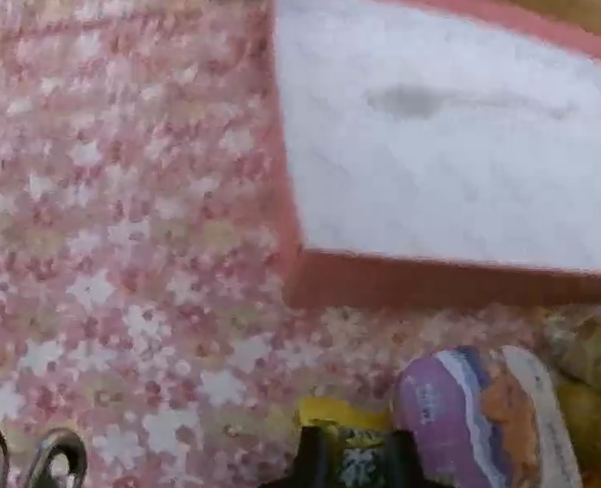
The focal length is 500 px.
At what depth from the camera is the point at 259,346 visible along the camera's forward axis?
140 millimetres

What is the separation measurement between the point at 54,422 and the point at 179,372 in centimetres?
3.7

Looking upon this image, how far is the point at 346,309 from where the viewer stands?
153 millimetres

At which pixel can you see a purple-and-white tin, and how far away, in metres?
(493, 435), 0.118 metres

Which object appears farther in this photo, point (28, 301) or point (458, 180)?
point (458, 180)

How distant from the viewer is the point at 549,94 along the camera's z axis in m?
0.257

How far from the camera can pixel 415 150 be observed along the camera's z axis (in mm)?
202

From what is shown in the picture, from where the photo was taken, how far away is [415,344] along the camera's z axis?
0.151 meters

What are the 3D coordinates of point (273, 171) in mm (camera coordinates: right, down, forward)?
(-10, -26, 178)

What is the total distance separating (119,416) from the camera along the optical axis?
117 mm

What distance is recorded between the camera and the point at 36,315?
129mm

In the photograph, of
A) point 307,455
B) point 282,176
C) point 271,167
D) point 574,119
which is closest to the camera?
point 307,455

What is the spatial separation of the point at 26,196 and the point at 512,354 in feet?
0.553

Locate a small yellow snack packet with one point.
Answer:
(352,476)

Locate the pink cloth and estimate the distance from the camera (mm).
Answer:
[6,248], 140 mm

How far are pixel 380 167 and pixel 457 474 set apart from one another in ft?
0.389

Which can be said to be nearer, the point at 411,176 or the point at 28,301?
the point at 28,301

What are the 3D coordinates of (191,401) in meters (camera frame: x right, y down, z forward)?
(-0.029, 0.040, 0.124)

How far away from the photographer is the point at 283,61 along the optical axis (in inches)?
8.62

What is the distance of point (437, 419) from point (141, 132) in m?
0.150
